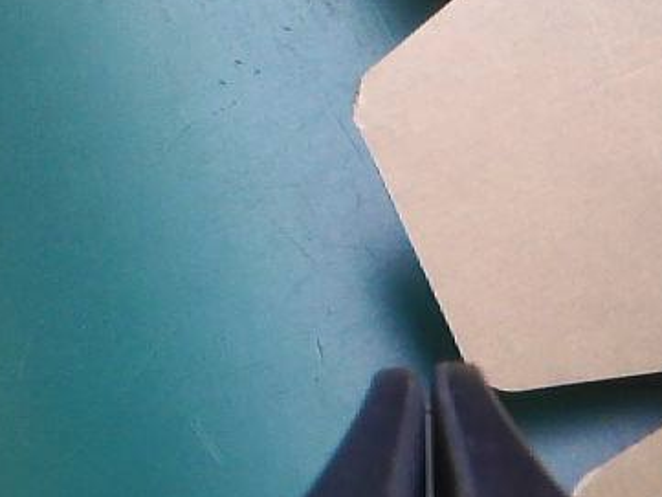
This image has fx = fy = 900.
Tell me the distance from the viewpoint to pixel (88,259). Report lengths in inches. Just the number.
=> 15.5
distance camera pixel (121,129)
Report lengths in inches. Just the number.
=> 16.5
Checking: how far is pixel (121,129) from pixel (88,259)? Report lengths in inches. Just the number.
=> 2.5
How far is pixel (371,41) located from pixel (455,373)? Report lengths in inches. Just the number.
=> 13.3
